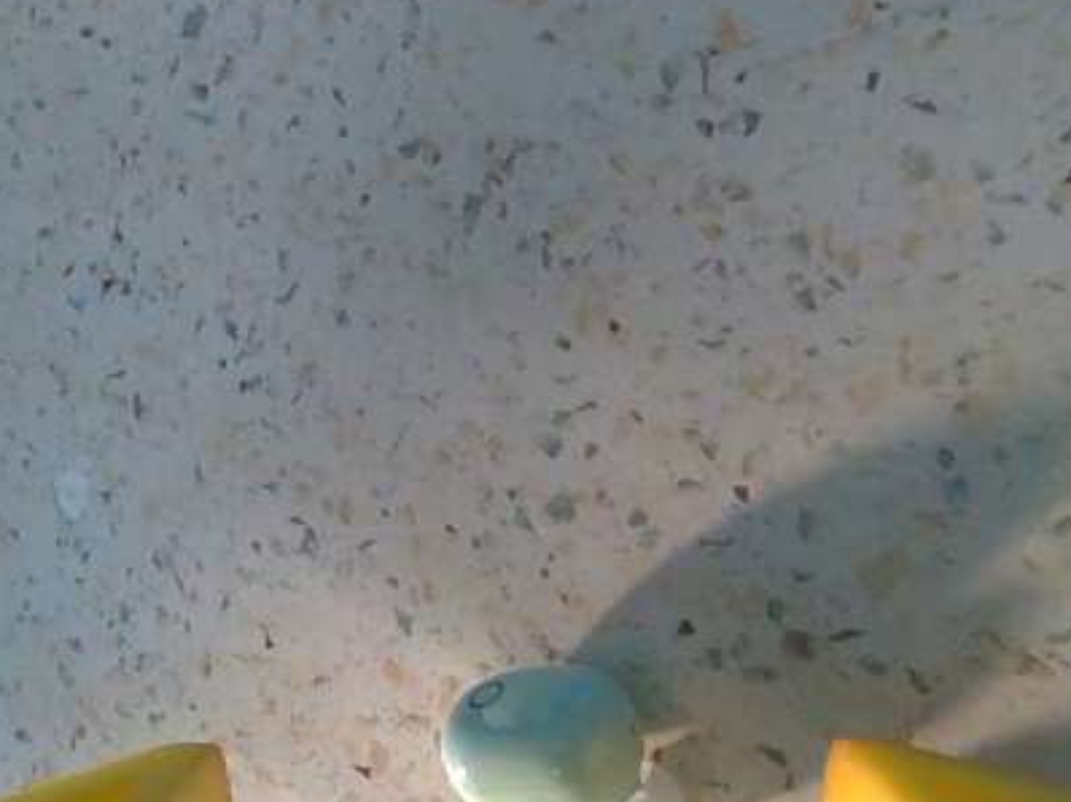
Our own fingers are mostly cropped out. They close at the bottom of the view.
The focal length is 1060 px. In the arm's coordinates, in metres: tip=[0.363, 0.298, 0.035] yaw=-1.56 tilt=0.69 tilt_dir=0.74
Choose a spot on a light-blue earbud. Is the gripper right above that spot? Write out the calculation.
Light-blue earbud: at (547, 741)
Going straight down, the gripper lands at: (580, 764)
Offset right in the image ≈ -0.003 m
Offset up in the image ≈ 0.002 m
Image right, in the arm's axes = (cos(yaw), sin(yaw)) = (cos(-1.56), sin(-1.56)) = (0.011, -1.000)
Image up, in the arm's axes = (-sin(yaw), cos(yaw)) = (1.000, 0.011)
Move = offset right × image right + offset up × image up = -0.003 × (0.011, -1.000) + 0.002 × (1.000, 0.011) = (0.002, 0.003) m
Target = tip + move = (0.363, 0.298) + (0.002, 0.003) = (0.365, 0.301) m
Distance to move = √(0.002² + 0.003²) = 0.004 m
Lined up (within 0.02 m)? 0.004 < 0.02, so yes
